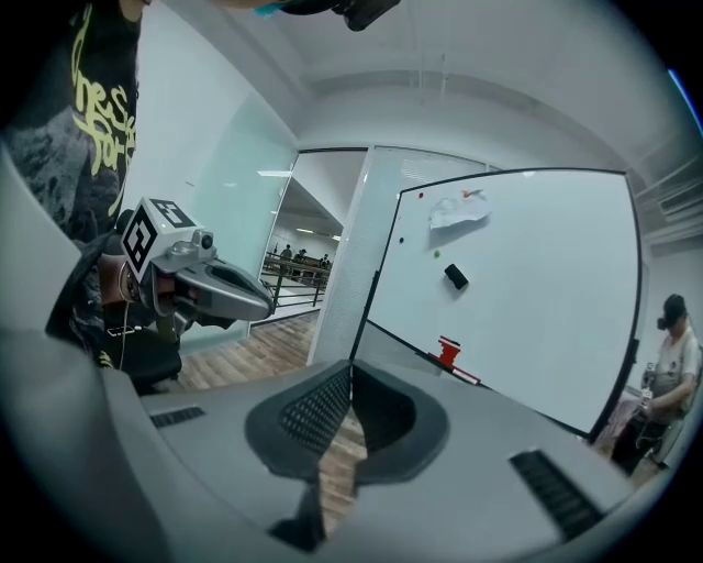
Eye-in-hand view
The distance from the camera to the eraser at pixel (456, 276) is 56.7 cm.
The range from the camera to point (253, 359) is 127.7 cm.
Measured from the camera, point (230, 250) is 124.0 cm away.
